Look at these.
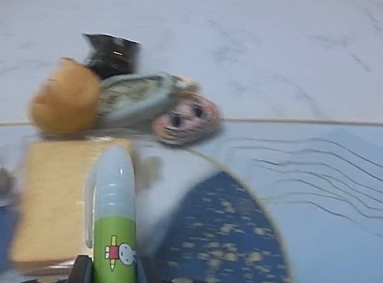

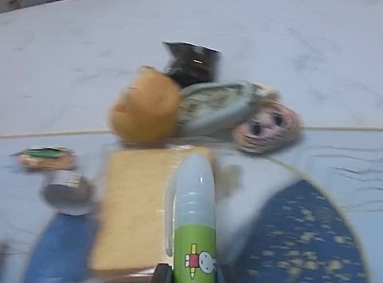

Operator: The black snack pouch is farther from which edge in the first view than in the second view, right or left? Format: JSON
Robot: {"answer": "right"}
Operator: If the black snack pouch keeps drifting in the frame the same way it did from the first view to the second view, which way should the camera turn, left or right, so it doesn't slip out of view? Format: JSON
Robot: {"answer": "right"}
